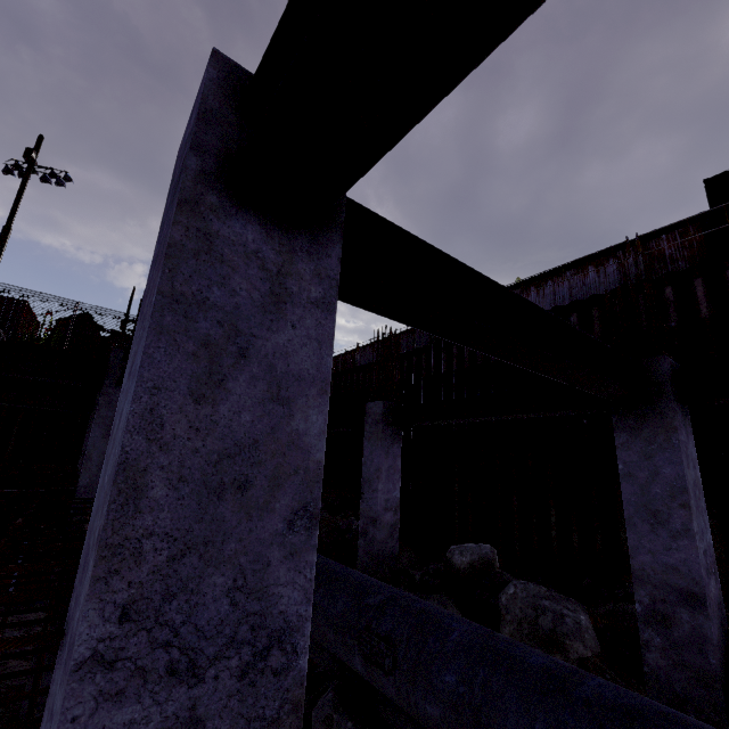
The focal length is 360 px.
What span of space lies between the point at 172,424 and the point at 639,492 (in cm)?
492

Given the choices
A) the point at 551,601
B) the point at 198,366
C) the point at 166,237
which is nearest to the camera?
the point at 198,366

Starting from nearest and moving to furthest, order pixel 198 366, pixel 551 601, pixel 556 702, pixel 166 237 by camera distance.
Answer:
1. pixel 198 366
2. pixel 166 237
3. pixel 556 702
4. pixel 551 601

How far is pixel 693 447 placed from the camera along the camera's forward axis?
4.19 metres

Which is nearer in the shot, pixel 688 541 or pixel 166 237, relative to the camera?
pixel 166 237

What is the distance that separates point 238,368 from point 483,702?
235 cm

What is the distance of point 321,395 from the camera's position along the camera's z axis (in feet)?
4.32

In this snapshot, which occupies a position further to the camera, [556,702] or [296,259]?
[556,702]

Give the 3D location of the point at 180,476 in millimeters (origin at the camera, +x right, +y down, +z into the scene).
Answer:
(-504, 307, 999)

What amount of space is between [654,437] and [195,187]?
4.98 meters

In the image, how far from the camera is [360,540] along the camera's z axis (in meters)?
7.67

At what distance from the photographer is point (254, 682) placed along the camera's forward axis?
3.34 feet

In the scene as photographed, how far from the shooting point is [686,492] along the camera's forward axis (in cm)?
378

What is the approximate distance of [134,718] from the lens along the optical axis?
85 cm

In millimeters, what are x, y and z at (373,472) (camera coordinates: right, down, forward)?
(183, 2303, 7797)

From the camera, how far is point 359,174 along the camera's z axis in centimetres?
116

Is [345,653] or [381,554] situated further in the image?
[381,554]

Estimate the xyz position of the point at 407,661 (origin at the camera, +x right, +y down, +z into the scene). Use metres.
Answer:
(0.29, 2.04, 2.50)

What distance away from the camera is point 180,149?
1.61m

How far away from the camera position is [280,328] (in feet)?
4.15

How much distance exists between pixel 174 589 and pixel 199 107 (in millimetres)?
1479

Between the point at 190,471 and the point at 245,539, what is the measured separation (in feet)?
0.86

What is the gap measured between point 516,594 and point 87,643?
642 cm
